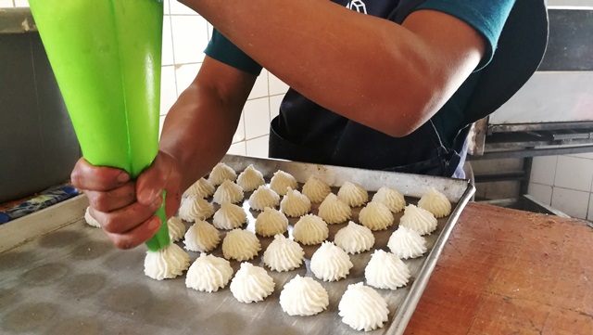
Query: what length is the background wall tile near x=168, y=43
Result: It's 15 centimeters long.
Query: Guess how far the background wall tile near x=168, y=43 is from the lens.
Result: About 225 centimeters.
